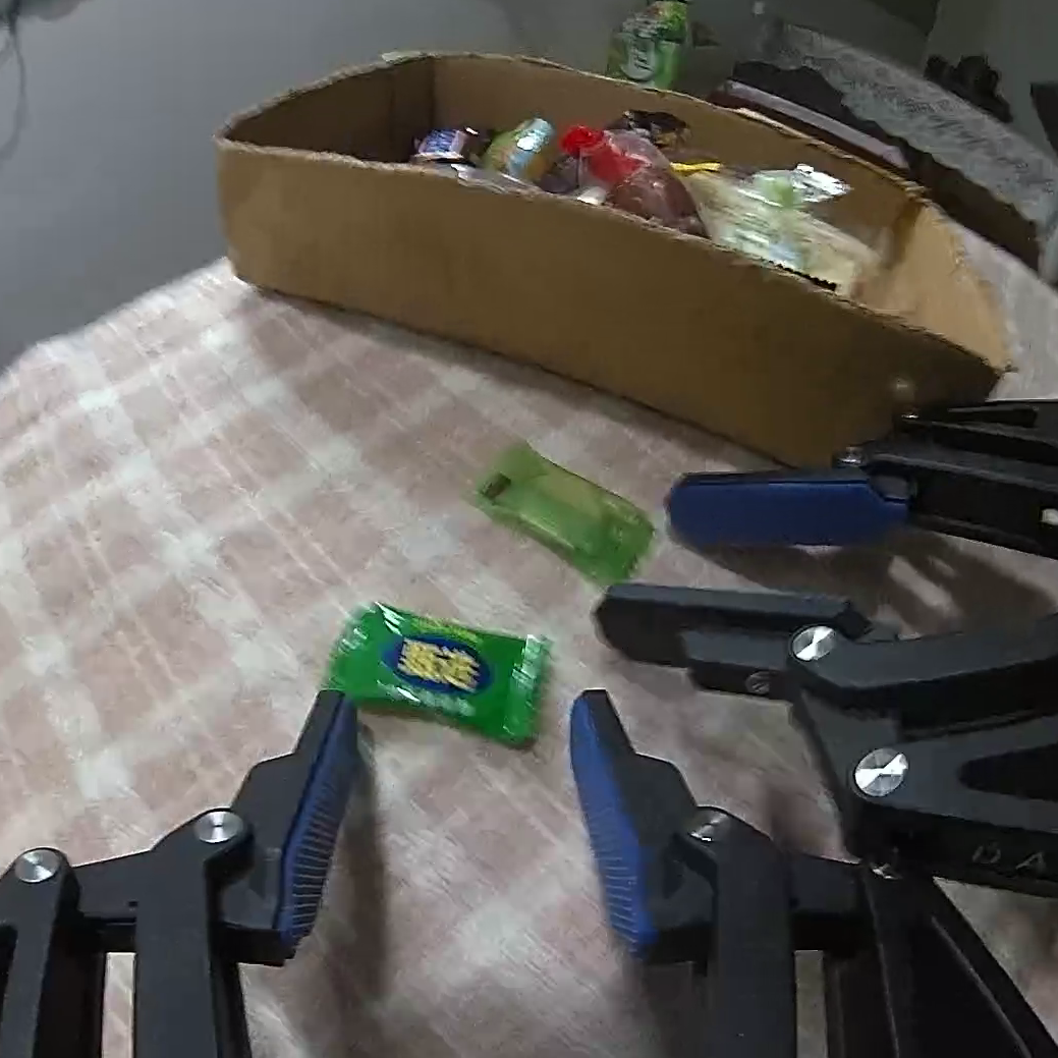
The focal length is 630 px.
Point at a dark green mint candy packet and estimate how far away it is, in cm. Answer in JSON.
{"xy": [433, 666], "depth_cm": 13.2}
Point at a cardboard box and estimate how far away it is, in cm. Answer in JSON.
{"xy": [630, 308], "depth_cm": 15.0}
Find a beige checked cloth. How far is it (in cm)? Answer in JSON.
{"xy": [88, 601], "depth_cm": 14.2}
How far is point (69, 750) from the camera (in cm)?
12.1
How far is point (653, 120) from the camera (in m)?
0.205
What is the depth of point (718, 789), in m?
0.121
